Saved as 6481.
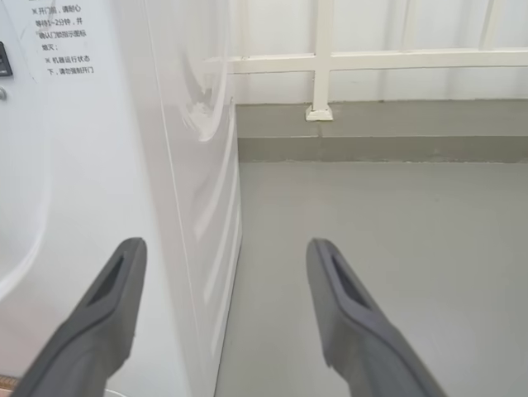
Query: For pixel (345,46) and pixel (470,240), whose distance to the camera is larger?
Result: pixel (345,46)
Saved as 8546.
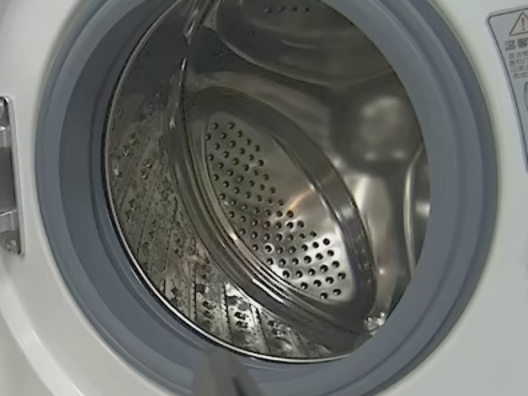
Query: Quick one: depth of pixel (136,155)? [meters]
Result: 0.807 meters
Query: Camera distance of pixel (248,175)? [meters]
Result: 0.874 meters
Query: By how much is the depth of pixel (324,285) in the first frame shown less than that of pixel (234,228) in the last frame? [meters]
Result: 0.809 meters
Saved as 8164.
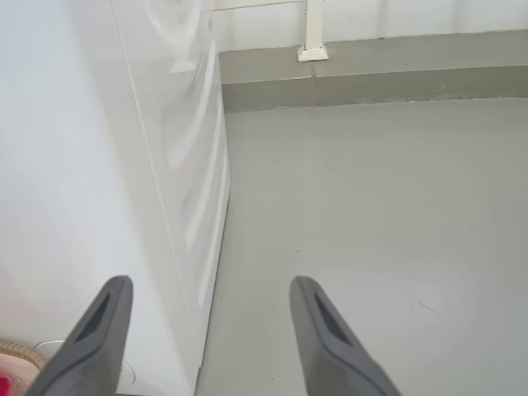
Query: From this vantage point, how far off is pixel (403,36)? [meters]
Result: 1.209 meters
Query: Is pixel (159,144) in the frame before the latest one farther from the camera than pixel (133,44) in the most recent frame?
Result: yep
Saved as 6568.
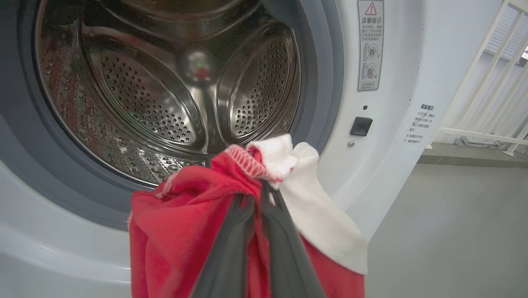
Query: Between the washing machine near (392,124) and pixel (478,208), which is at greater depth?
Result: pixel (478,208)
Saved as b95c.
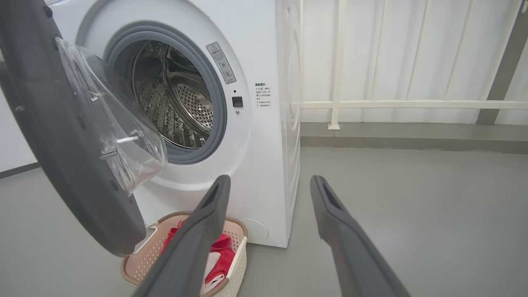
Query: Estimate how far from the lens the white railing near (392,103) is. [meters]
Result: 1.181 meters
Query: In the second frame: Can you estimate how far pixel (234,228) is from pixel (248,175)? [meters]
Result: 0.076 meters
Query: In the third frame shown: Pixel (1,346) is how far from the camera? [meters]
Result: 0.337 meters
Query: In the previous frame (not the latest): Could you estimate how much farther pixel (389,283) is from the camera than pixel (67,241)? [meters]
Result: 0.353 meters
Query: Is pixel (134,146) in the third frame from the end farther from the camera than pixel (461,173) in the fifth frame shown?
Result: nope
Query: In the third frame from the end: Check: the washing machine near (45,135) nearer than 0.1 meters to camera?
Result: nope
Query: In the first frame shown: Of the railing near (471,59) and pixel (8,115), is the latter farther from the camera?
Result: nope
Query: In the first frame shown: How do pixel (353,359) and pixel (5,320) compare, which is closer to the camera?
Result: pixel (353,359)
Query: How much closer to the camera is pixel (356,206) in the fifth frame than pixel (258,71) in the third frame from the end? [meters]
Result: 0.290 meters
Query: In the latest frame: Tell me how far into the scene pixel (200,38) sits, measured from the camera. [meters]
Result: 0.394 meters
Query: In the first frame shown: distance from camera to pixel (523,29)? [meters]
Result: 1.168 meters
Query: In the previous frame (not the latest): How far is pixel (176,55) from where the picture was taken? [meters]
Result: 0.469 meters
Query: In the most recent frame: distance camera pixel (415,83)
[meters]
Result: 1.178 meters
